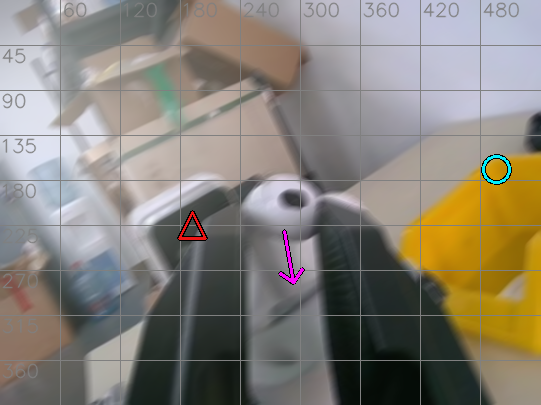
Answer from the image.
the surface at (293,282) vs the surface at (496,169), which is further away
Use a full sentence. Of the two, the surface at (293,282) and the surface at (496,169), the farther is the surface at (496,169).
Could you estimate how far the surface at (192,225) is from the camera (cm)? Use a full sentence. The distance between the lens and the surface at (192,225) is 20.2 cm.
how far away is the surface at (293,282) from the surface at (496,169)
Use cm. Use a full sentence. The surface at (496,169) and the surface at (293,282) are 40.9 cm apart.
